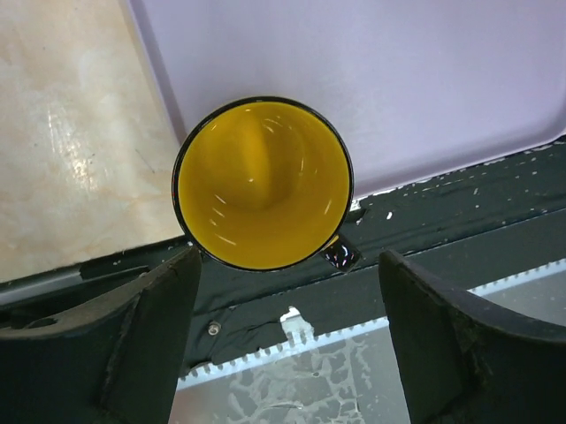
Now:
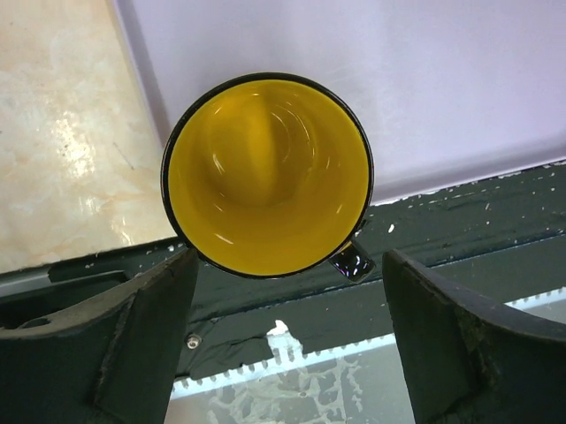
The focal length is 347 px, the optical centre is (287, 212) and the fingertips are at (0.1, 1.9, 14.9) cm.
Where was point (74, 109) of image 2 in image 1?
[101, 121]
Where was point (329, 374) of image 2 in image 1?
[339, 354]
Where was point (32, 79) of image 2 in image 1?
[62, 95]
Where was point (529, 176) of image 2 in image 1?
[512, 161]
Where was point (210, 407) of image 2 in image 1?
[230, 390]
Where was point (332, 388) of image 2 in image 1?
[342, 367]
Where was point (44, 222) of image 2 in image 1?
[75, 224]
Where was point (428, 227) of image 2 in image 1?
[423, 213]
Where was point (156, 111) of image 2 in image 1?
[174, 119]
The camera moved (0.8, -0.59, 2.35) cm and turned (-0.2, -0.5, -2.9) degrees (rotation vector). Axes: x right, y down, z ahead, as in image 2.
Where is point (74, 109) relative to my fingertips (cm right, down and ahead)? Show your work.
Same point in image 1: (101, 121)
Lens distortion: small
Corrected for the turn = (101, 121) rotated by (0.2, 0.5, 2.9) degrees = (110, 111)
Shift in x = 110 − 74 = 36 px
Pixels from centre = 110 − 287 = -177 px
Depth = (focal length × move right − pixels from centre × move ahead) ÷ shift = (347 × 0.8 − (-177) × 2.35) ÷ 36 = (277.6 − (-415.95)) ÷ 36 = 693.55 ÷ 36 = 19.3 cm
Right of the camera ≈ -12.0 cm
Down from the camera ≈ -5.8 cm
Offset = (right, down, depth) − fingertips = (-12.0, -5.8, 19.3) − (0.1, 1.9, 14.9) = (-12.1, -7.7, 4.4) cm
Is that point where the fingertips would close? no
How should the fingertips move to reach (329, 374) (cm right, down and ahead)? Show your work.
Same point in image 1: (339, 354)
Lens distortion: small
Corrected for the turn = (339, 354) rotated by (0.2, 0.5, 2.9) degrees = (335, 355)
Shift in y = 355 − 374 = -19 px
Pixels from centre = 355 − 212 = 143 px
Depth = (focal length × move down − pixels from centre × move ahead) ÷ shift = (347 × (-0.59) − 143 × 2.35) ÷ (-19) = (-204.73 − 336.05) ÷ (-19) = -540.78 ÷ (-19) = 28.5 cm
Right of the camera ≈ 3.5 cm
Down from the camera ≈ 13.5 cm
Offset = (right, down, depth) − fingertips = (3.5, 13.5, 28.5) − (0.1, 1.9, 14.9) = (3.4, 11.6, 13.6) cm
Is that point where the fingertips would close? no
